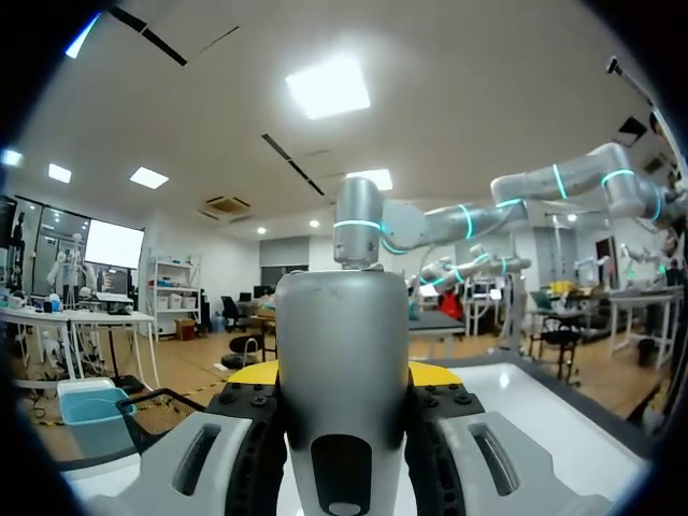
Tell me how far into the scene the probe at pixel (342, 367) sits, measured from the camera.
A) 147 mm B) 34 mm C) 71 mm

C) 71 mm

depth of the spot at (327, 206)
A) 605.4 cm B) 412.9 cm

B) 412.9 cm

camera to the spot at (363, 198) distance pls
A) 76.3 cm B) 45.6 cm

B) 45.6 cm

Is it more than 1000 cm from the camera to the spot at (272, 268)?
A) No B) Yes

A) No

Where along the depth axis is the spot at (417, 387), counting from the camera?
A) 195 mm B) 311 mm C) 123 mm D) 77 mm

D) 77 mm

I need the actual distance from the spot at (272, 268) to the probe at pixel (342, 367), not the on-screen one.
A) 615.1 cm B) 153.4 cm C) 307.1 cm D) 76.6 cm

A) 615.1 cm

